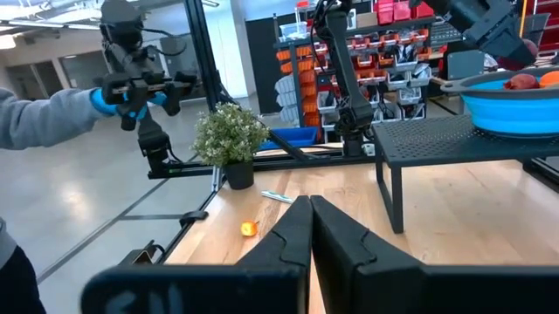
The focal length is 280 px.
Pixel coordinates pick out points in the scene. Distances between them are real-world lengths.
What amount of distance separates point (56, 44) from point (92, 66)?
545 mm

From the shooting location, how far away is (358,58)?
7.219 feet

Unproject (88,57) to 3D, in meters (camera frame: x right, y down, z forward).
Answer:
(-3.088, -1.644, 4.503)

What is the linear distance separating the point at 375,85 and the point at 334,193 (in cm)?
183.1

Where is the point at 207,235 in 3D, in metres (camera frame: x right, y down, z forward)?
(-0.145, 0.152, 0.563)

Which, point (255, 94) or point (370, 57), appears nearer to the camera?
point (370, 57)

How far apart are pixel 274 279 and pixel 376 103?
2.382 m

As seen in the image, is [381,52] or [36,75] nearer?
[381,52]

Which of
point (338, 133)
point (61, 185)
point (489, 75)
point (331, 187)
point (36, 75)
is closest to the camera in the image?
point (489, 75)

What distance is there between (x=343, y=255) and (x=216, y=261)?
0.464 metres

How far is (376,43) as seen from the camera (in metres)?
2.089

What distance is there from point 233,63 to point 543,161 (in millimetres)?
4641

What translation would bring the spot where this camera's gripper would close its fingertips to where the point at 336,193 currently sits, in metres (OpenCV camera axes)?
(0.116, 0.058, 0.525)

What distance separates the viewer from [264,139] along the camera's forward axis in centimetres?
69.8

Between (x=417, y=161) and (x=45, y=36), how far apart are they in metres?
5.713

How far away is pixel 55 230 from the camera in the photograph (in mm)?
2366

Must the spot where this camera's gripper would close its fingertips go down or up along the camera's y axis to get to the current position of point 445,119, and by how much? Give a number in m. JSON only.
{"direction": "up", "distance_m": 0.098}

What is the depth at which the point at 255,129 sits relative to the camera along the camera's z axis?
67.3 centimetres

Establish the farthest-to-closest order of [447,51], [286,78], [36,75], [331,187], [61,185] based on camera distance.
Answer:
[36,75] > [61,185] > [286,78] > [447,51] > [331,187]

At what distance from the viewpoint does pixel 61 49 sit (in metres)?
4.363

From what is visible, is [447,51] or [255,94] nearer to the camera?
[447,51]

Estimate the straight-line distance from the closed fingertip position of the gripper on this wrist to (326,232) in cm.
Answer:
3.1

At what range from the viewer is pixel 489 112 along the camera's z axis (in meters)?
0.433

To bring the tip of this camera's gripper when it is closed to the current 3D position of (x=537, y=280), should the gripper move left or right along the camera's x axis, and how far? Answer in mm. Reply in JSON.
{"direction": "right", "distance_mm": 21}

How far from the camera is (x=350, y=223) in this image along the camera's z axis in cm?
7.9

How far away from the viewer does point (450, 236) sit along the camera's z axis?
44.9 cm

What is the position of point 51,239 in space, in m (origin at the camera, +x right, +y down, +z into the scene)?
(-1.831, 0.646, 2.239)
